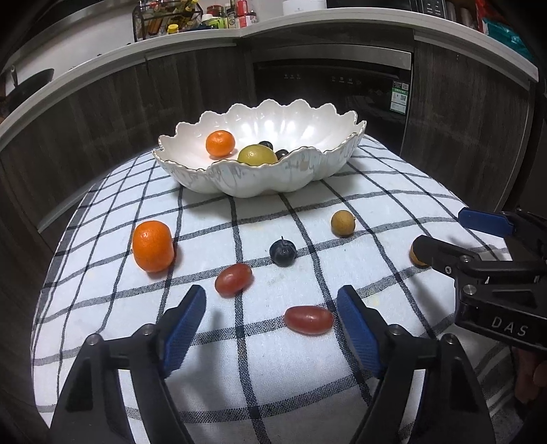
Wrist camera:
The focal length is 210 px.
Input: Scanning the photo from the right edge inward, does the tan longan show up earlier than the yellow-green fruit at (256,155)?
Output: yes
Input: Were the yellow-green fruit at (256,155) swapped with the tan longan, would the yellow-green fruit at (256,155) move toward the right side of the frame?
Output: yes
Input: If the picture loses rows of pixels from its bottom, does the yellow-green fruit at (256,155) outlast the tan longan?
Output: yes
